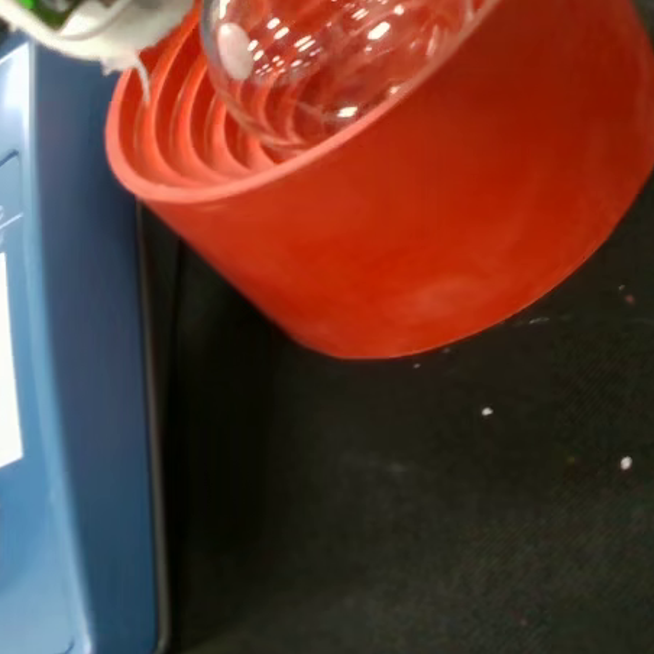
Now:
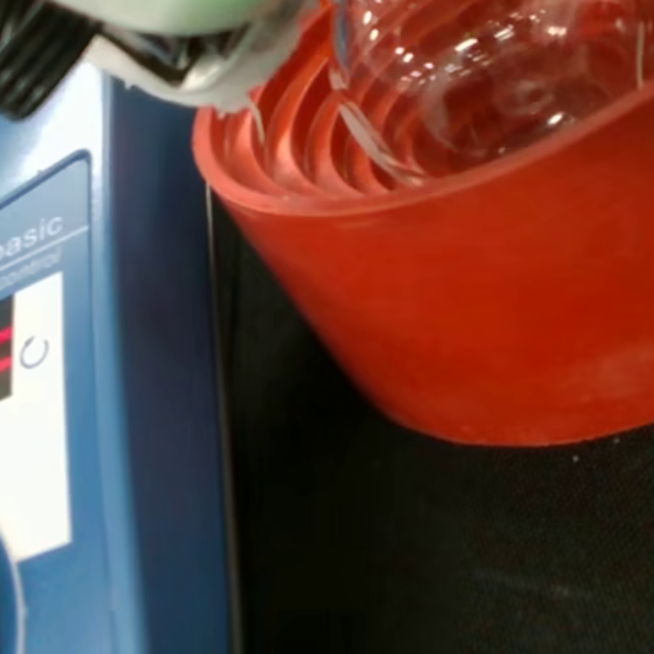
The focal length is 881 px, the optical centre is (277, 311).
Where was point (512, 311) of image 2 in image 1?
[342, 261]
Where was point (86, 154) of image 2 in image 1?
[17, 152]
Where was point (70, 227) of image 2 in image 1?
[9, 215]
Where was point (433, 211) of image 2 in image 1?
[261, 196]
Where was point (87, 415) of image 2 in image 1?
[29, 364]
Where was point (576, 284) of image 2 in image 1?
[382, 239]
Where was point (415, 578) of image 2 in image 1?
[299, 463]
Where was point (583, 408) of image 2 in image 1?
[417, 327]
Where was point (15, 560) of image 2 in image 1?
out of view
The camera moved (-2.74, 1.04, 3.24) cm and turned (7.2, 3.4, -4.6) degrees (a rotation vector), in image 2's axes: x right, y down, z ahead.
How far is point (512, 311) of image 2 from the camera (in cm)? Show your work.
Same point in image 1: (342, 261)
Lens distortion: small
With the camera's turn undone = (342, 261) rotated by (-7.2, -3.4, 4.6) degrees = (289, 375)
Shift in x = 289 - 512 = -223 px
Pixels from centre = 289 - 277 = 12 px
Depth = (focal length × move right - pixels from centre × move ahead) / shift = (881 × (-2.74) - 12 × 3.24) / (-223) = (-2413.94 - 38.88) / (-223) = -2452.82 / (-223) = 11.0 cm
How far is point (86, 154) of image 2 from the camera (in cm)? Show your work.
Same point in image 1: (17, 152)
Lens distortion: small
With the camera's turn undone = (17, 152) rotated by (-7.2, -3.4, 4.6) degrees = (-27, 240)
Shift in x = -27 - 86 = -113 px
Pixels from centre = -27 - 277 = -304 px
Depth = (focal length × move right - pixels from centre × move ahead) / shift = (881 × (-2.74) - (-304) × 3.24) / (-113) = (-2413.94 - (-984.96)) / (-113) = -1428.98 / (-113) = 12.6 cm
